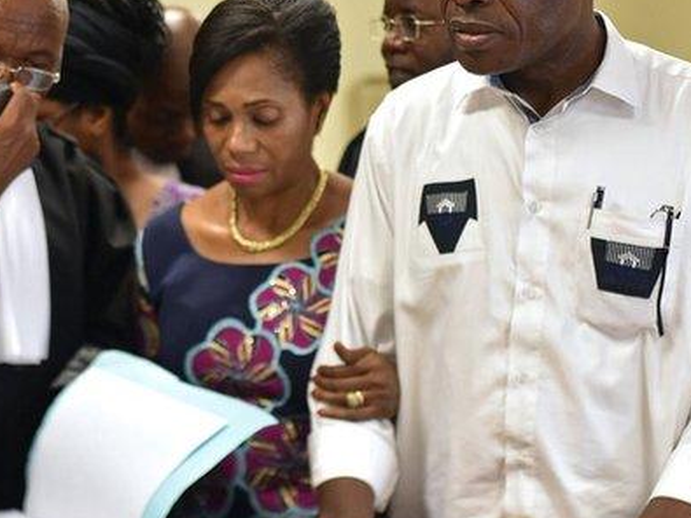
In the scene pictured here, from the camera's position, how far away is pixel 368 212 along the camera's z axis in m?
2.19

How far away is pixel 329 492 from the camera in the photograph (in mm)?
2048

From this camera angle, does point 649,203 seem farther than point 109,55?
No

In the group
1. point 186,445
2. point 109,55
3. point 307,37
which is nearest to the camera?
point 186,445

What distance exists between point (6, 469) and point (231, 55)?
709 mm

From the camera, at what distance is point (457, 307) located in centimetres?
210

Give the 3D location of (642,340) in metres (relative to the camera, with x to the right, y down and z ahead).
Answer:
(0.37, 0.10, 2.03)

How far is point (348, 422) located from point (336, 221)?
416 millimetres

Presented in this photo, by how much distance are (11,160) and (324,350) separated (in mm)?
503

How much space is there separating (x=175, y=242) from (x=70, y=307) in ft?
0.63

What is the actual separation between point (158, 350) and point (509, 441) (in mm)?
593

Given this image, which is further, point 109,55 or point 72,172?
point 109,55

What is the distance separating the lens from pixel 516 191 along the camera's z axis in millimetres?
2092

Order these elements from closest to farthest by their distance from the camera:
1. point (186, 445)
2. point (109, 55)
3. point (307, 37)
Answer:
point (186, 445) < point (307, 37) < point (109, 55)

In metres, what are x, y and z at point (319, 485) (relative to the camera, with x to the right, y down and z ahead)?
(-0.03, 0.29, 2.07)

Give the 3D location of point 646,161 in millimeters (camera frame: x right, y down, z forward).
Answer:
(384, -125, 2054)

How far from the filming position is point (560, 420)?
205 cm

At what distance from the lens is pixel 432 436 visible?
7.02 feet

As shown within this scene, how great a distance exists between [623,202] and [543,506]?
40 centimetres

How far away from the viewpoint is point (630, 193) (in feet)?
6.70

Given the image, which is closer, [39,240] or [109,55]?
[39,240]

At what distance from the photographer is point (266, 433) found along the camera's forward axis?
89.8 inches

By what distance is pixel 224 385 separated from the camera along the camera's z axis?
7.56 feet
